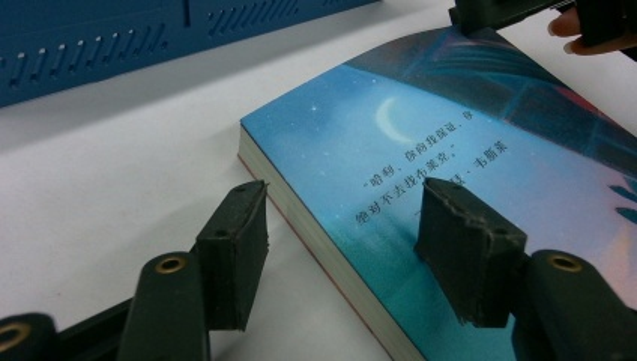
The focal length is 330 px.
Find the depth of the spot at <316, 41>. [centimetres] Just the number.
20.1
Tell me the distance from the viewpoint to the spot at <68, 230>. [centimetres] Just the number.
10.7
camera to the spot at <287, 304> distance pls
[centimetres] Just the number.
11.1
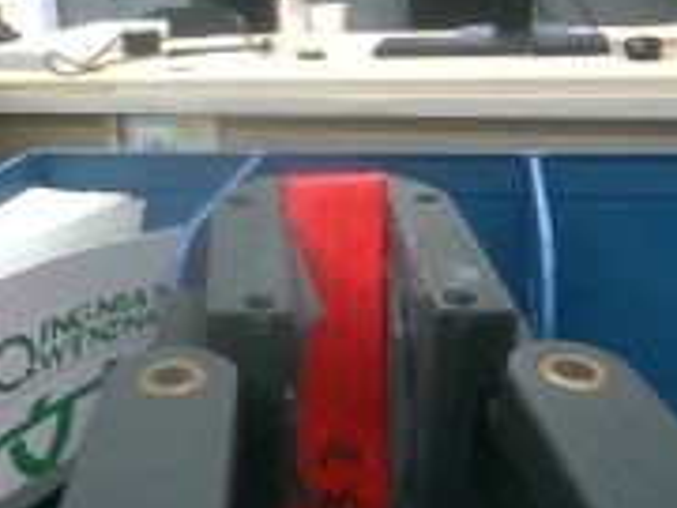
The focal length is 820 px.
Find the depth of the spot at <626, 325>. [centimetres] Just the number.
25.9
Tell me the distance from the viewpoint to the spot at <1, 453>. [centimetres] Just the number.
20.8
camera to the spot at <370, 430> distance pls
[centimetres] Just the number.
9.9
